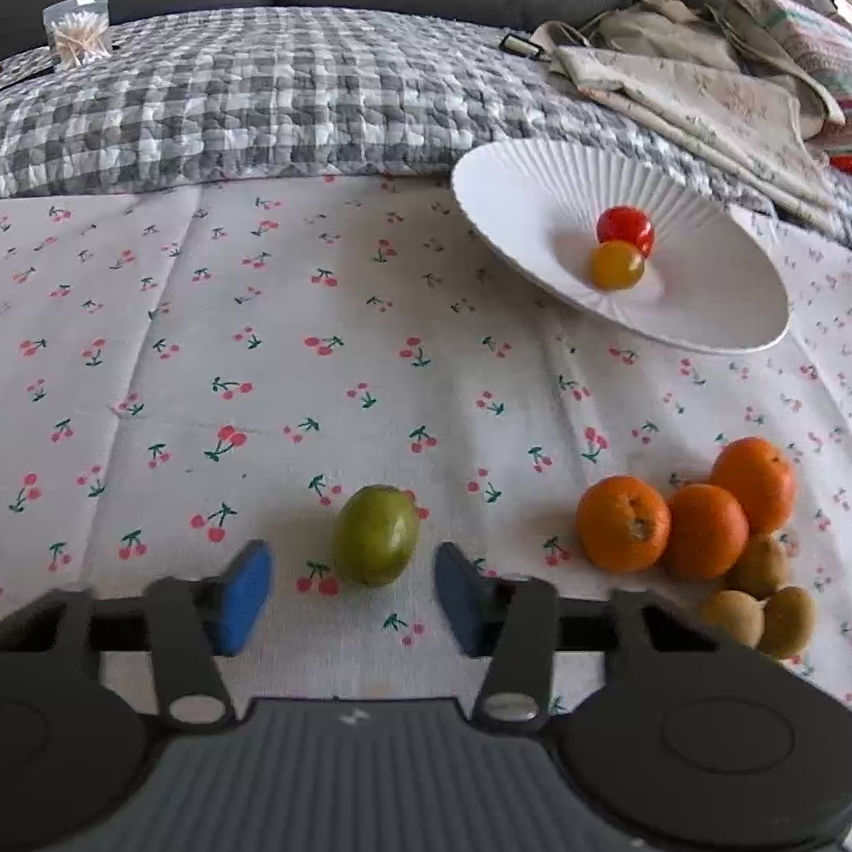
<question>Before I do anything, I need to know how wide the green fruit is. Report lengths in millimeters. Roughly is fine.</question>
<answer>26 millimeters, roughly.</answer>
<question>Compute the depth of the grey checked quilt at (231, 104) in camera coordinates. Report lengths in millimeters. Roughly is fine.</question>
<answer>315 millimeters.</answer>
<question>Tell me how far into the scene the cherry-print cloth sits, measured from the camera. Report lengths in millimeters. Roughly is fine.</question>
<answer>238 millimeters from the camera.</answer>
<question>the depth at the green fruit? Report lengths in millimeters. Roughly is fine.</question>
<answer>It's roughly 162 millimeters from the lens.</answer>
